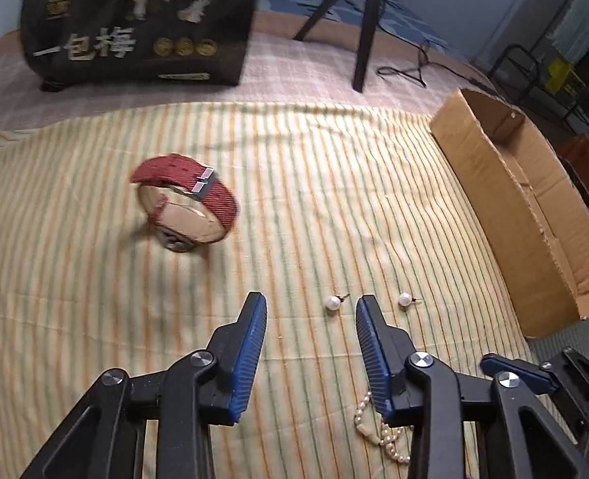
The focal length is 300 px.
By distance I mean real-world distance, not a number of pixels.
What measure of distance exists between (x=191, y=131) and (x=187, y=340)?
15.5 centimetres

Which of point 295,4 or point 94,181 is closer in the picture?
point 94,181

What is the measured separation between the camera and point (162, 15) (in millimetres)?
184

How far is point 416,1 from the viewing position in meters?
1.264

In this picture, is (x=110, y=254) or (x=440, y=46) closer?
(x=110, y=254)

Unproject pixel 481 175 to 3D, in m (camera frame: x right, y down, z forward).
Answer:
(0.172, -0.058, 0.234)

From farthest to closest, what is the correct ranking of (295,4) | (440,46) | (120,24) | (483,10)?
1. (483,10)
2. (440,46)
3. (295,4)
4. (120,24)

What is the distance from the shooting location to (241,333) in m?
0.097

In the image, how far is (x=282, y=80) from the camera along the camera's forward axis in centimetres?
28.6

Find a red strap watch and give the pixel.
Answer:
(185, 201)

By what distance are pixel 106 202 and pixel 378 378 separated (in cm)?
18.7

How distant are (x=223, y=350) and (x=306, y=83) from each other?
0.289 m

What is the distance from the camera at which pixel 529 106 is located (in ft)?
5.212

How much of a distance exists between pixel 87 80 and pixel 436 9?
199.0cm

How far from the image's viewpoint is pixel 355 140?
0.841 feet

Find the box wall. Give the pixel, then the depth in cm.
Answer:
[502, 220], 21.8 cm

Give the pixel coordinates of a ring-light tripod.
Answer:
[371, 13]

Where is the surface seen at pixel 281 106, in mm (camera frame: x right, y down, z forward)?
(-13, -119, 251)

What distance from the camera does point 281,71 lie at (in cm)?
29.4

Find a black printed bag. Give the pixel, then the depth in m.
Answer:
(137, 10), 0.174 m

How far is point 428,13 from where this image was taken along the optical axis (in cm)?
133.8
